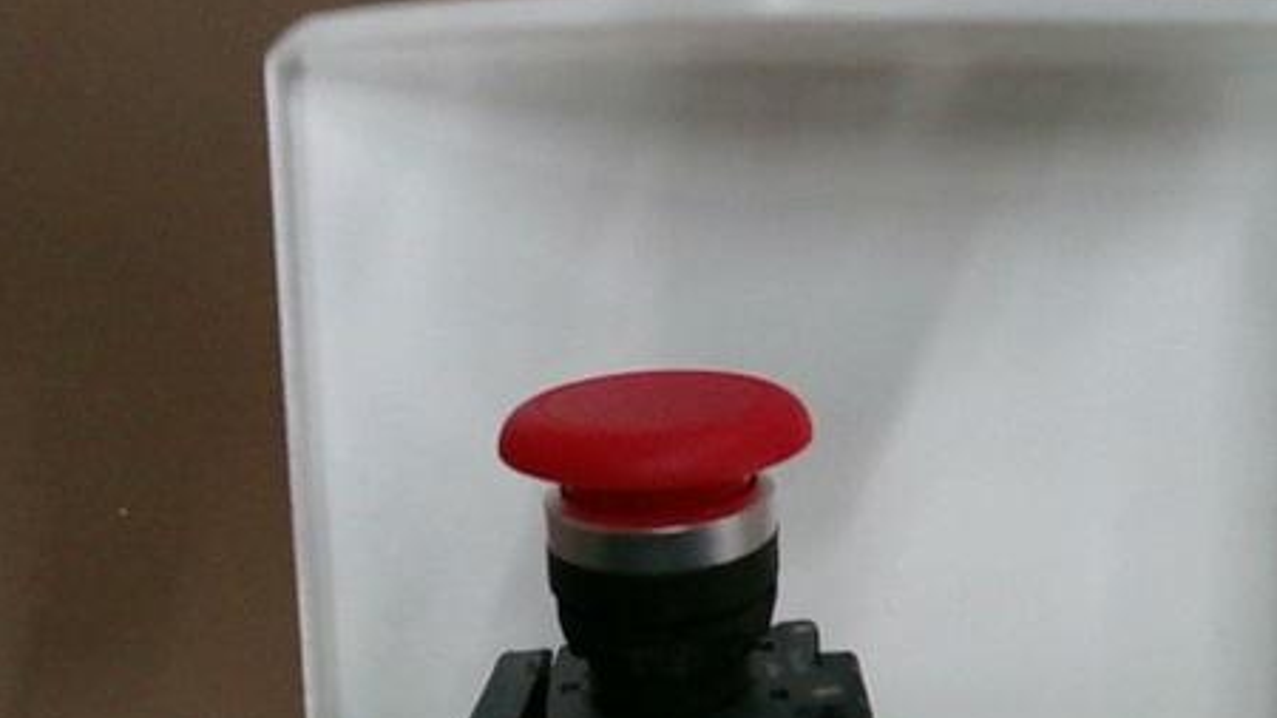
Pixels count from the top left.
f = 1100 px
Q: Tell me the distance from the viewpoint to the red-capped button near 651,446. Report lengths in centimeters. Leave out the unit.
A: 13.1
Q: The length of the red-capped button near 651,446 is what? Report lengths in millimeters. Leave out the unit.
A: 38
